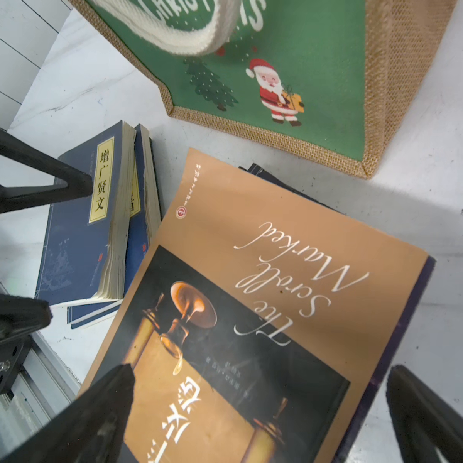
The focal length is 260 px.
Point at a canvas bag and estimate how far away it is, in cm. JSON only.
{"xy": [299, 76], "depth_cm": 17.2}
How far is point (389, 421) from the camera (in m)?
0.167
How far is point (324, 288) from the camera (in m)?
0.127
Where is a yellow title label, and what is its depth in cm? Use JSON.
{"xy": [103, 169], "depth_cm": 29.0}
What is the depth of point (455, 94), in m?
0.200
